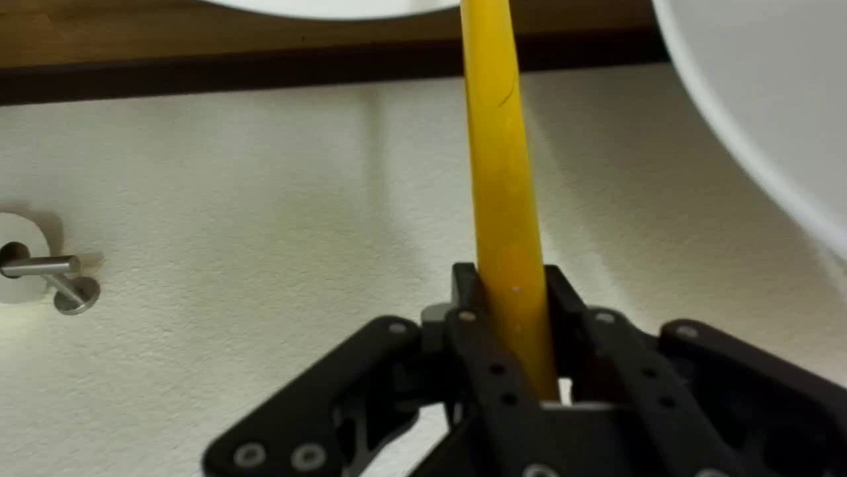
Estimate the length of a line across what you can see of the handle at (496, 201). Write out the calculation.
True size ≈ 2.0 cm
Edge pixels: (473, 204), (534, 197)
Apparent size = √((534 - 473)² + (204 - 197)²) = 61 px
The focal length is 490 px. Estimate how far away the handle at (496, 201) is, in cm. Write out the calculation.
Distance from the camera = focal length · true size / apparent size = 490 · 2.0 / 61 = 16.1 cm
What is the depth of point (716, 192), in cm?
65.2
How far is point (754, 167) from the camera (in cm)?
27.0
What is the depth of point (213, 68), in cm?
84.1
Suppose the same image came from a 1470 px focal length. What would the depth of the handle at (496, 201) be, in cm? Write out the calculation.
Distance from the camera = focal length · true size / apparent size = 1470 · 2.0 / 61 = 48.2 cm
